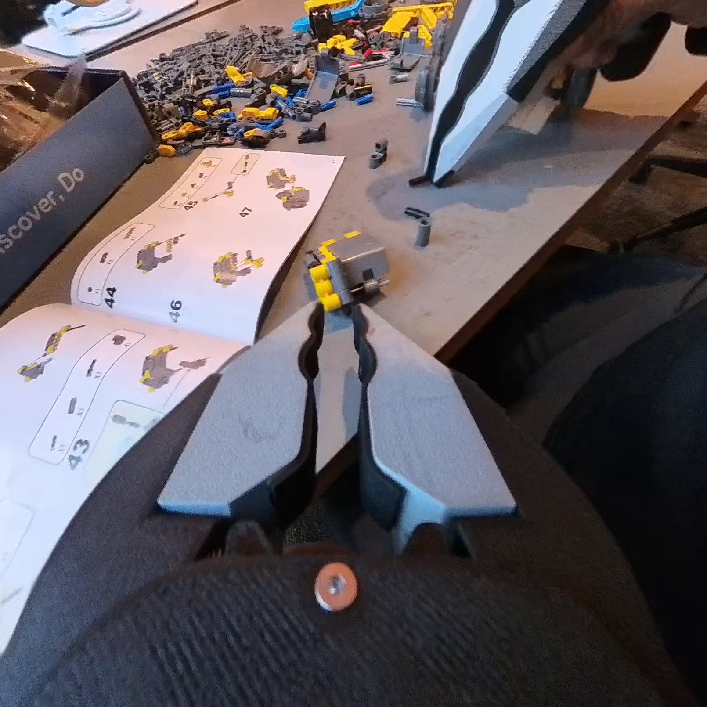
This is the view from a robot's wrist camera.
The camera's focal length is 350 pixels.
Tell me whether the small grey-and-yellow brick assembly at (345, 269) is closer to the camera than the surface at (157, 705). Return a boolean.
False
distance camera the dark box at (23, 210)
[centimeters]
~21.2 centimeters.
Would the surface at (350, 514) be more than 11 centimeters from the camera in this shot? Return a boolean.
True
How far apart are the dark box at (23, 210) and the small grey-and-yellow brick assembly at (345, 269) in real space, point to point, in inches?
~8.3 inches.
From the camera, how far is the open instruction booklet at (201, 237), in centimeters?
~22.3 centimeters.
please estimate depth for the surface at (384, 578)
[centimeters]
~5.2 centimeters.
